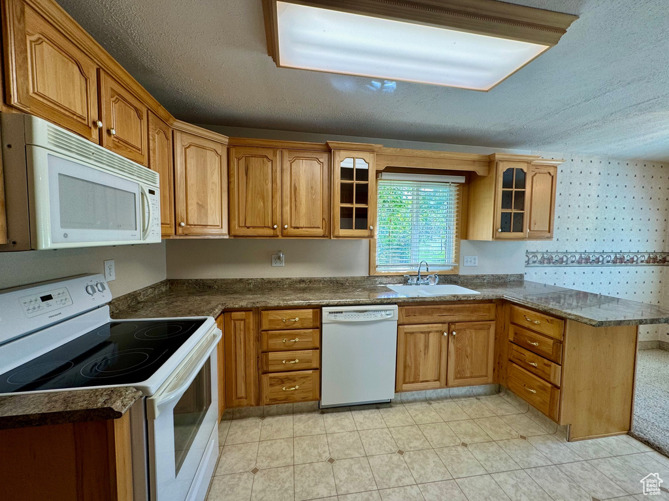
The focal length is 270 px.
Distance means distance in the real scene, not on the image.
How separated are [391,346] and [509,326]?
1.06 meters

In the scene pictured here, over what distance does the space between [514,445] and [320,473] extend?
132 cm

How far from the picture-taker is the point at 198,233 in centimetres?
196

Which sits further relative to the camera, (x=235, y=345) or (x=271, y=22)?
(x=235, y=345)

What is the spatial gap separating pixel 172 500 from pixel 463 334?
84.7 inches

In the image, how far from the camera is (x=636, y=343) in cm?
185

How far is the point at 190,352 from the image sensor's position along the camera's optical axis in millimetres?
1173

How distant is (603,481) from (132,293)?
3135 millimetres

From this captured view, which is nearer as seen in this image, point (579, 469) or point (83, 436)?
point (83, 436)

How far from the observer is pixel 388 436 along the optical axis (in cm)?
189

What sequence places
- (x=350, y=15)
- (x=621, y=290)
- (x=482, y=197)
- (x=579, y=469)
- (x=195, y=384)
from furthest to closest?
(x=621, y=290), (x=482, y=197), (x=579, y=469), (x=195, y=384), (x=350, y=15)

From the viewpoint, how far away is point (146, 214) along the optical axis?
4.29 ft

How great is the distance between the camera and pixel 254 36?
1.27 meters

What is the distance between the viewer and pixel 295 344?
2.05 meters

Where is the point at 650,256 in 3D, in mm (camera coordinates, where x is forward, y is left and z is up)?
(3299, -3878, -76)

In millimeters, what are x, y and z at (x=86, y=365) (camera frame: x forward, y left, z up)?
(1013, 934, -435)

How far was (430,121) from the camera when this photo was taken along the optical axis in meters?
2.22

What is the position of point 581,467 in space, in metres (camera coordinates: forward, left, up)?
(1.65, -1.51, -1.33)

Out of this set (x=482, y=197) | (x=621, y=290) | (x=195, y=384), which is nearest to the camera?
(x=195, y=384)

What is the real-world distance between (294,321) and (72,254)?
1340 mm

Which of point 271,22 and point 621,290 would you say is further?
point 621,290

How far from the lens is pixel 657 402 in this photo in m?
2.30

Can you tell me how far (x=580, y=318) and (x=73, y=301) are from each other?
2772 mm
